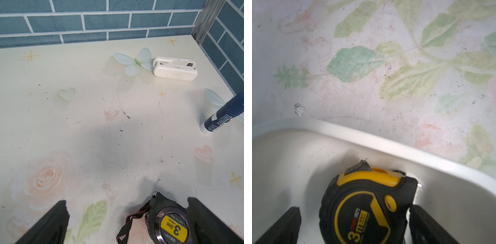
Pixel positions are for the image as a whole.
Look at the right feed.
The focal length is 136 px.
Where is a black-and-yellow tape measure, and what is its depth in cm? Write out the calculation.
Location: (365, 207)
Edges: (323, 196), (406, 217)
Apparent size = sqrt((406 - 323)^2 + (217 - 196)^2) = 86 px
Actual size: about 5.4 cm
Depth = focal length * actual size / apparent size = 136 * 5.4 / 86 = 8.5 cm
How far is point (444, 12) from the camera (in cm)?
11.8
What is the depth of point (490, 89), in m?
0.12
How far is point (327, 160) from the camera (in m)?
0.12
